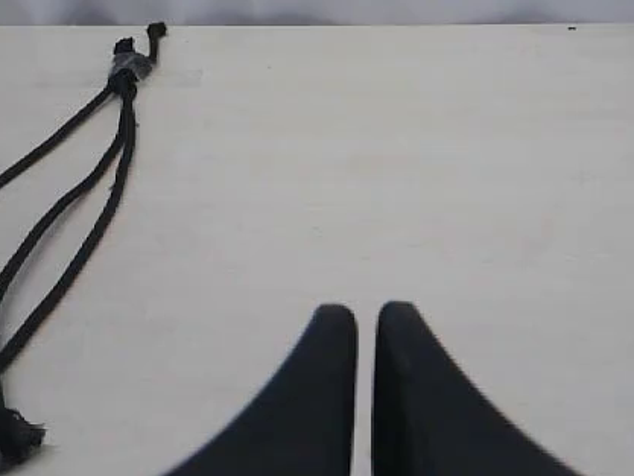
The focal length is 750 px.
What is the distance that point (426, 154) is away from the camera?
1.672 ft

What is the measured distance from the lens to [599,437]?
0.326 metres

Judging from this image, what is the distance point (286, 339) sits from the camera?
0.383 meters

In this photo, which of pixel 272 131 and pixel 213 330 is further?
pixel 272 131

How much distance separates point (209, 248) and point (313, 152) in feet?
0.386

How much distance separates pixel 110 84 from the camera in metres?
0.598

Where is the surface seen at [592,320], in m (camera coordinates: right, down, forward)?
(0.139, 0.041, 0.379)

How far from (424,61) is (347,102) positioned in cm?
9.6

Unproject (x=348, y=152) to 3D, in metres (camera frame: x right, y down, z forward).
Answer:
(0.022, -0.059, 0.517)

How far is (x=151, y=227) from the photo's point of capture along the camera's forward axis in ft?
1.526

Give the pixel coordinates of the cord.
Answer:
[75,245]

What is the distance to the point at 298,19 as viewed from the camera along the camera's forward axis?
2.298 ft

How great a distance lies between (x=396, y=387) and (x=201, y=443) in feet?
0.866

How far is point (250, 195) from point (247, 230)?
3.6 cm

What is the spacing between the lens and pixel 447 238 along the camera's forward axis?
1.437 ft

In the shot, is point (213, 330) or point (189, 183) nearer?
point (213, 330)

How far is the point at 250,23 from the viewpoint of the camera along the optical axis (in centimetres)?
71.0

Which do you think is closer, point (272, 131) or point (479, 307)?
point (479, 307)
